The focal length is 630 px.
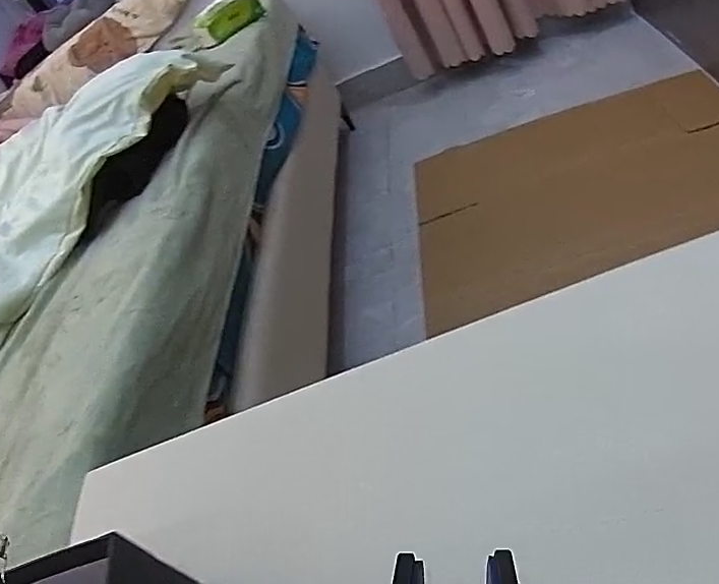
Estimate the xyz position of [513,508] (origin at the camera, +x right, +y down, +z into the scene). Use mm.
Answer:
(60, 85, 231)

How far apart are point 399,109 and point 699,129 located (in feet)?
2.812

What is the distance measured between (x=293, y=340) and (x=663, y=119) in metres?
0.856

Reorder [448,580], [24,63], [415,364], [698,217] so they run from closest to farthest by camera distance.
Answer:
1. [448,580]
2. [415,364]
3. [698,217]
4. [24,63]

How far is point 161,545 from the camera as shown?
1.036 feet

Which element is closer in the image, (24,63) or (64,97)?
(64,97)

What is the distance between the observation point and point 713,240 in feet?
0.889

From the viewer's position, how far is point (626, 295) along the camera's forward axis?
0.276 m

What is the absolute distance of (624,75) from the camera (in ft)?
4.302

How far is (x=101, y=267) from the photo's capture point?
0.675m

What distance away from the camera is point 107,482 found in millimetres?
381

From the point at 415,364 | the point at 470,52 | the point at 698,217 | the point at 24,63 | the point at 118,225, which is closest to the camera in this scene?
the point at 415,364

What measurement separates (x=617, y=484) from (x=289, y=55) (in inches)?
51.19

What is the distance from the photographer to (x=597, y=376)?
0.833 ft

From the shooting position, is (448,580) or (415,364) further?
(415,364)

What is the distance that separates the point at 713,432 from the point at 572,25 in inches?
67.67

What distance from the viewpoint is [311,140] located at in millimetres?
1254

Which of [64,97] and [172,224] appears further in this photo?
[64,97]

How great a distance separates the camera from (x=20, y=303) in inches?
27.87

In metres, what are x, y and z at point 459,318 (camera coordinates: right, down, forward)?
(0.160, 0.043, 1.002)

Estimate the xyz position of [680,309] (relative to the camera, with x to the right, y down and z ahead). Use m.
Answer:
(0.142, 0.004, 0.254)

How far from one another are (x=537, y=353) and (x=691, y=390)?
2.97 inches

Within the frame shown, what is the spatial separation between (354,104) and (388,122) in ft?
0.637
